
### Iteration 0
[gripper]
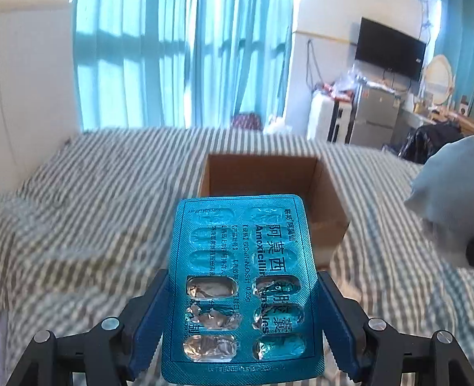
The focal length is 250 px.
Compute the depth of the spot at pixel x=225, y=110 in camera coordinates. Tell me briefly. About 7.9 ft from the camera.
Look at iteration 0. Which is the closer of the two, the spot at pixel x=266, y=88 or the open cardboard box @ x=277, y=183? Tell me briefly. The open cardboard box @ x=277, y=183 is closest.
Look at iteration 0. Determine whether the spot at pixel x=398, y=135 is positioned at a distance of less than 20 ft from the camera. Yes

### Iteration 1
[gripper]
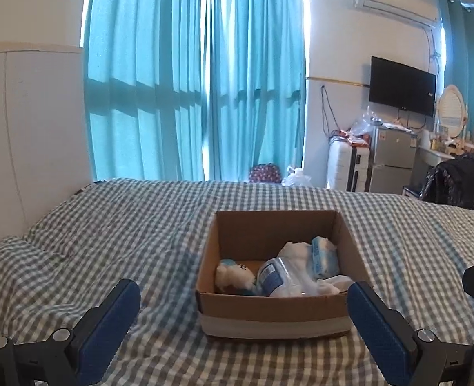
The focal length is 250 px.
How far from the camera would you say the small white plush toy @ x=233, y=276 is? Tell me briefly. About 1.2 ft from the camera.
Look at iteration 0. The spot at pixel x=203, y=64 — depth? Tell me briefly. The spot at pixel x=203, y=64 sits about 7.0 ft away.
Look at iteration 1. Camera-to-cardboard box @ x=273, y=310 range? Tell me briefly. Depth: 0.9 ft.
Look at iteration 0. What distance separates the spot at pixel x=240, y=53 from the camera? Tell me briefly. Roughly 6.9 ft.
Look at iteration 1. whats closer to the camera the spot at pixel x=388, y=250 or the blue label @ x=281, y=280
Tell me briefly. I'd say the blue label @ x=281, y=280.
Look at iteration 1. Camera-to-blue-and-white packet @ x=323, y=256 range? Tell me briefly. Estimated at 1.2 ft.
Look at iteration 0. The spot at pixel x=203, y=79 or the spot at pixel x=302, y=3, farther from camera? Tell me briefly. The more distant is the spot at pixel x=203, y=79.
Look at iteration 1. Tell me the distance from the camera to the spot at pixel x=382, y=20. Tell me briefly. I'd say 5.4 ft.
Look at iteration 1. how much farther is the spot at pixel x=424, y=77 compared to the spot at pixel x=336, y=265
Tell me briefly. 4.3 ft.
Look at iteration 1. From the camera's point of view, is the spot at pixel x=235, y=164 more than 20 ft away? No
